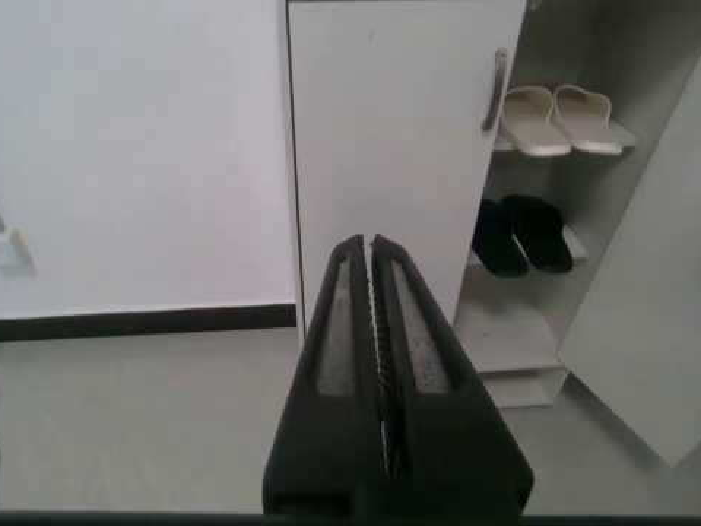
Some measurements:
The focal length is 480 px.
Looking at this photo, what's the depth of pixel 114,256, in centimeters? ~88.7 cm
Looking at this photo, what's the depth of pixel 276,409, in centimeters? ~89.7 cm
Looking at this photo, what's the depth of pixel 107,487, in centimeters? ~77.8 cm
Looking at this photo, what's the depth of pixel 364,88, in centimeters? ~48.4 cm
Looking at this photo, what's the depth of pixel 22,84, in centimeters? ~68.0 cm
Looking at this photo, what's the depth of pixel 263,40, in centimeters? ~68.6 cm
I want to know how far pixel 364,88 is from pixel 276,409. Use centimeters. ~63.3 cm
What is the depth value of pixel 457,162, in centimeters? ~55.8 cm
